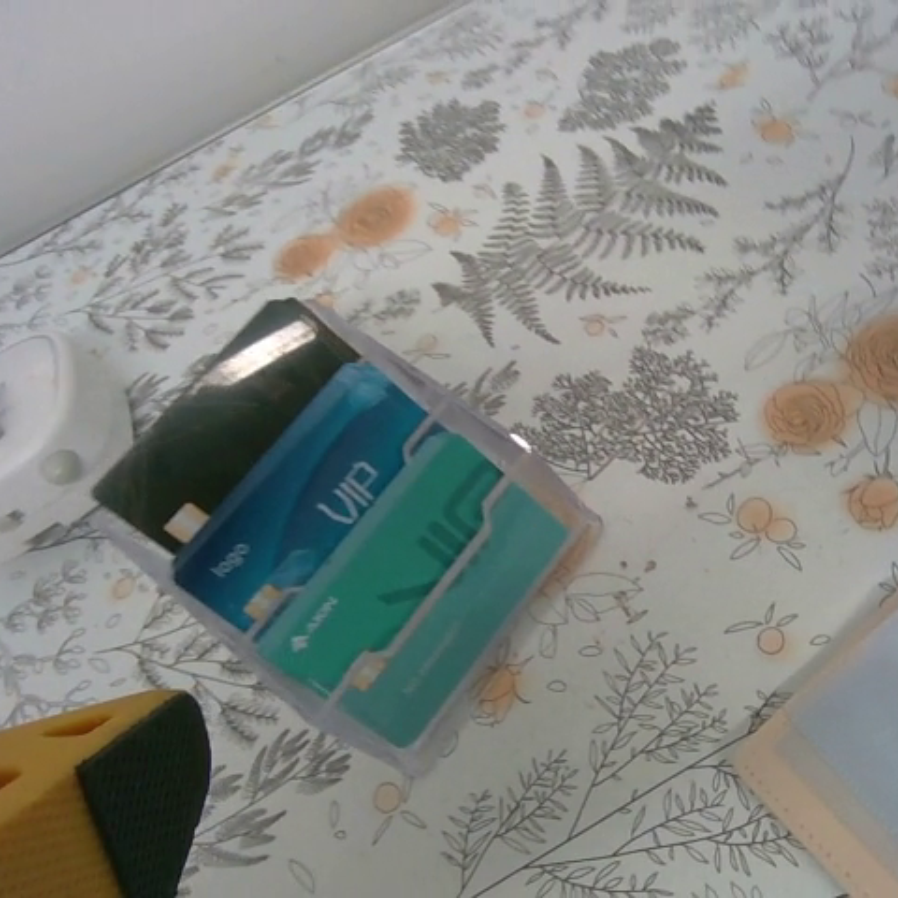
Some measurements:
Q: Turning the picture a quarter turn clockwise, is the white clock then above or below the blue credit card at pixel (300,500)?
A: above
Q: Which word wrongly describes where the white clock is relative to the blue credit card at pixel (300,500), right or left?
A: right
